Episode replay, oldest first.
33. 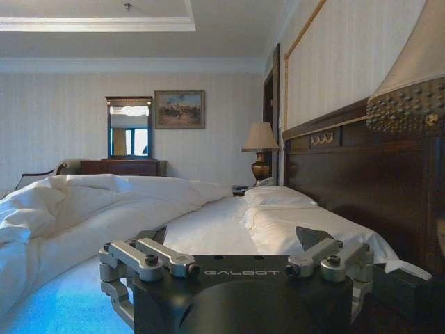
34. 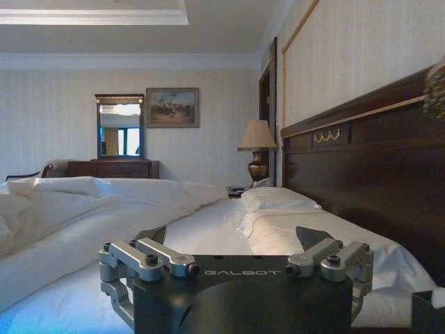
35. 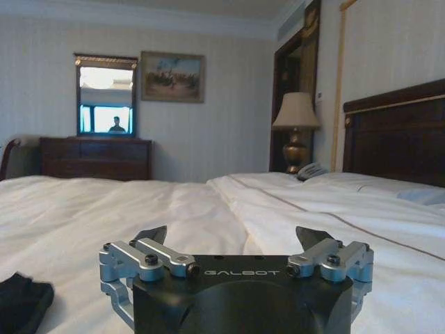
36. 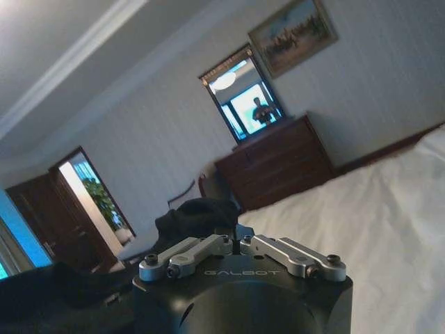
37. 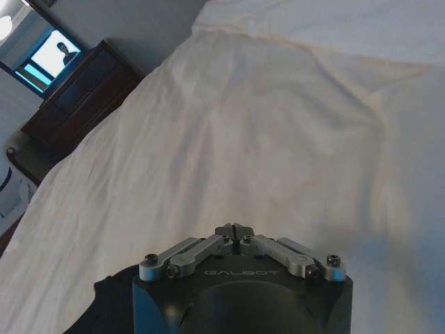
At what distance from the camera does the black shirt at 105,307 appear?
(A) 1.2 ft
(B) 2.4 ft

(A)

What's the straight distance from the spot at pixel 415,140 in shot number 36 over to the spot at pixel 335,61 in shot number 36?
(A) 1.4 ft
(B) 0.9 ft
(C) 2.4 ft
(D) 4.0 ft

(D)

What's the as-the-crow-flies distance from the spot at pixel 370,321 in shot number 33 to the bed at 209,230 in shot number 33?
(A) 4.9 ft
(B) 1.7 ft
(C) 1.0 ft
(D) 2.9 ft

(D)

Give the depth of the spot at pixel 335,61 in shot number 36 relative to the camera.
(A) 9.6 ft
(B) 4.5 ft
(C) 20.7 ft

(A)

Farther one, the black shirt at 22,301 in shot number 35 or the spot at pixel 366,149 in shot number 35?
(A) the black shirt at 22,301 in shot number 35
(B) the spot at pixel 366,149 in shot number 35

(B)

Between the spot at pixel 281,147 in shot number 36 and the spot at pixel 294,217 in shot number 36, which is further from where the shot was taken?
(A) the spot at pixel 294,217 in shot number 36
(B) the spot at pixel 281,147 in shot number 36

(B)

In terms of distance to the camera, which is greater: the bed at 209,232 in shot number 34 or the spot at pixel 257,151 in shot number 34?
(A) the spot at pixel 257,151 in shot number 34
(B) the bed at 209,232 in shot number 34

(A)

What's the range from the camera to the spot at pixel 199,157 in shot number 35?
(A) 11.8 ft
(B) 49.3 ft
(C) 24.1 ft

(A)

